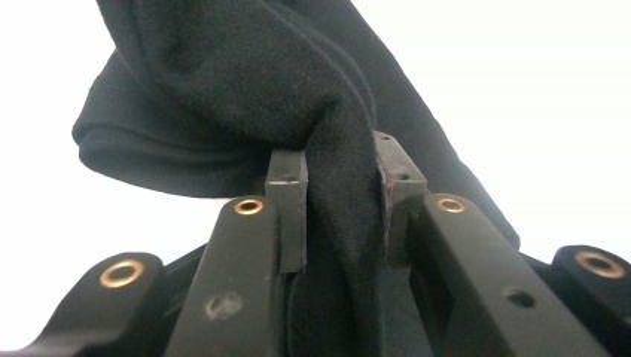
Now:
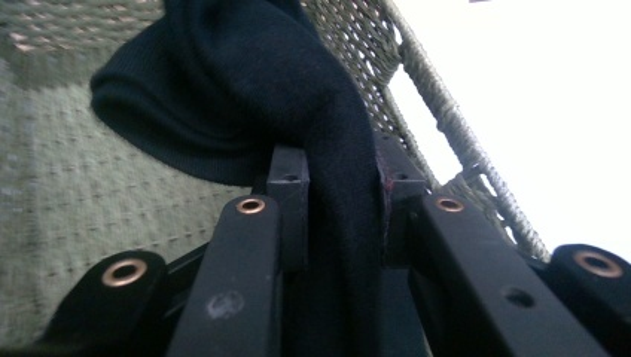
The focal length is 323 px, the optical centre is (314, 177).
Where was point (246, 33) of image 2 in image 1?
moved
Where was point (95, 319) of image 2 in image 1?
on the gripper
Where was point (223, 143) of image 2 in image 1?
moved
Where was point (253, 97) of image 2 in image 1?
moved
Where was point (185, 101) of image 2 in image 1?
moved
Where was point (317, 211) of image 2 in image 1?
moved
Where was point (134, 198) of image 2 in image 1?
out of view
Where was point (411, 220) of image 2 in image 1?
on the gripper
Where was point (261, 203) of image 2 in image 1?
on the gripper
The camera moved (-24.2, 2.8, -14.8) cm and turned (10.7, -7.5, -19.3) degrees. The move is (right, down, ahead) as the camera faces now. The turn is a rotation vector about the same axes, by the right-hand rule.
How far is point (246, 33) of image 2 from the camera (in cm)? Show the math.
Match in image 1: it moved, so can't triangulate
Estimated depth ≈ 9.8 cm
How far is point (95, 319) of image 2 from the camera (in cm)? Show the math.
Match in image 1: it moves with the camera, so can't triangulate
Estimated depth ≈ 5.1 cm
